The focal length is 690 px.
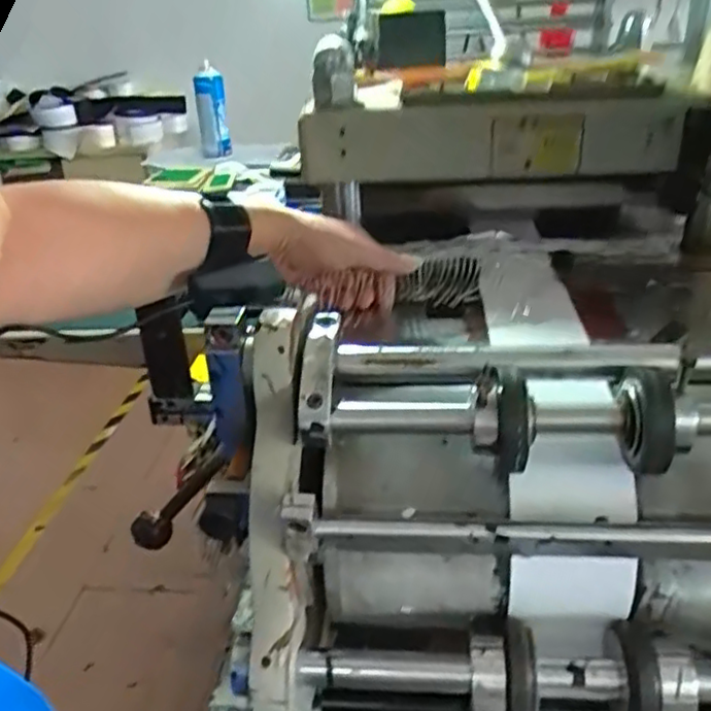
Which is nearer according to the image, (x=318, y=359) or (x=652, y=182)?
(x=318, y=359)

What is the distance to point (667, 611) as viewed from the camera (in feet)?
1.481

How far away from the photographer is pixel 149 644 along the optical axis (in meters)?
1.672

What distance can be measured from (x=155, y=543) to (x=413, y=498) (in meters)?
0.247

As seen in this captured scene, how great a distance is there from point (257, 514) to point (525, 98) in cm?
48.1

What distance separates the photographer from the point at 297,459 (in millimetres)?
444

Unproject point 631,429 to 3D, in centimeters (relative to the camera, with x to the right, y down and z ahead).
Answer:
(16.7, 4.5, 42.0)

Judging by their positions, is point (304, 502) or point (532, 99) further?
point (532, 99)

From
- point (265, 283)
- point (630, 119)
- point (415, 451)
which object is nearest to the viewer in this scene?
point (415, 451)

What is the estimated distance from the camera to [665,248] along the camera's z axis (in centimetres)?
74.9

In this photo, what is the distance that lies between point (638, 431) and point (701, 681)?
16.1cm

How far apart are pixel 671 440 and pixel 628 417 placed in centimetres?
2.7

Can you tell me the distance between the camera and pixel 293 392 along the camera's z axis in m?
0.444

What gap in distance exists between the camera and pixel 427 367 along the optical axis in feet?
1.502

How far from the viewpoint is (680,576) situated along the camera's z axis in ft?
1.440

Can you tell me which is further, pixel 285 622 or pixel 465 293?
pixel 465 293

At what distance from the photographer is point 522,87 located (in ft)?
2.326

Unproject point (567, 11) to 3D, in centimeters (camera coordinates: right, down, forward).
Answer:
(41.3, -67.1, 135.4)

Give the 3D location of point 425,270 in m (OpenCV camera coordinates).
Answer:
(0.063, -0.077, 0.626)

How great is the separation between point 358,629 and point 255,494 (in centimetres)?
14.1

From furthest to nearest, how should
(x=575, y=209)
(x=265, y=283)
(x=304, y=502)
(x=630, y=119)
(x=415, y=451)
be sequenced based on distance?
(x=575, y=209) → (x=630, y=119) → (x=265, y=283) → (x=415, y=451) → (x=304, y=502)

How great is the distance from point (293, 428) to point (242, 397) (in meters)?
0.049

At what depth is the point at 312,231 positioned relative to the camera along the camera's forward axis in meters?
0.562
